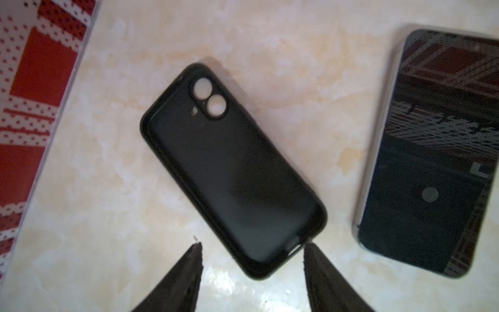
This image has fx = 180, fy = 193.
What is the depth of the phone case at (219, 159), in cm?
13.3
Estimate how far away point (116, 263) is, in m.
0.148
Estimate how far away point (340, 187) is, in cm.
12.8
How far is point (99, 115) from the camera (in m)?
0.156
